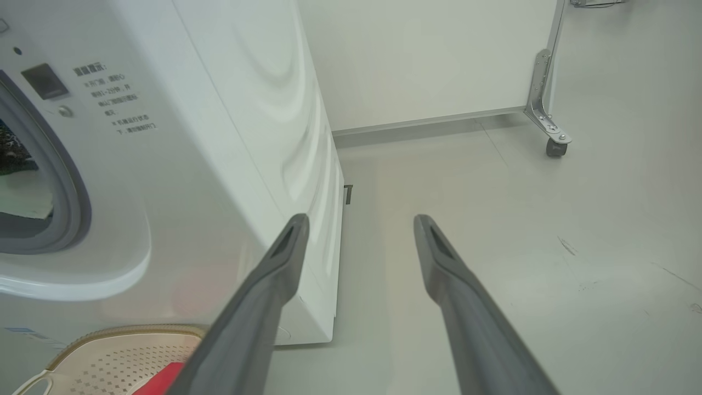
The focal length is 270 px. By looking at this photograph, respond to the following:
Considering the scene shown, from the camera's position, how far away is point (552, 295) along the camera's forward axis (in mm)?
477

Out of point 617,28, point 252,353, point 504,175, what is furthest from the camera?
point 617,28

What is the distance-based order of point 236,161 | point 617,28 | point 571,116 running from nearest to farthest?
point 236,161 → point 571,116 → point 617,28

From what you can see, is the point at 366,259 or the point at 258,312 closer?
the point at 258,312

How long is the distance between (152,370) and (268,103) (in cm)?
51.0

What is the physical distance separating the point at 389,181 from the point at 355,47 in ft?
1.214

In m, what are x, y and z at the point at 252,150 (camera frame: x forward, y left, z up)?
(0.269, 0.095, 0.066)

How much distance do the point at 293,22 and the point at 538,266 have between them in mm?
654

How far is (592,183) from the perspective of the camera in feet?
2.100

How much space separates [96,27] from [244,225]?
6.42 inches

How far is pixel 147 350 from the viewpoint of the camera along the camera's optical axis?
0.433 m

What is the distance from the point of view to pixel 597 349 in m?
0.402

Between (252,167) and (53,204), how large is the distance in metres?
0.201

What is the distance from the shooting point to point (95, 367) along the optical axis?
1.401 feet

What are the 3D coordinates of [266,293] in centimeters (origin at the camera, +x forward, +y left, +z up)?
(7.5, 2.3, -2.2)

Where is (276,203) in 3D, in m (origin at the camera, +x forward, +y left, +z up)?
(0.308, 0.082, 0.014)

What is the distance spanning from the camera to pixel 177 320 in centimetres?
39.9

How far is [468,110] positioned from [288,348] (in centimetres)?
81.0

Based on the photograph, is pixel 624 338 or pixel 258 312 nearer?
pixel 258 312

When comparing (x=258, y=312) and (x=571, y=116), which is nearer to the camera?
(x=258, y=312)

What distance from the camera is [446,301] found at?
0.080m

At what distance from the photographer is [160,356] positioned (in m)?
0.445

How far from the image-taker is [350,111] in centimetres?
82.9
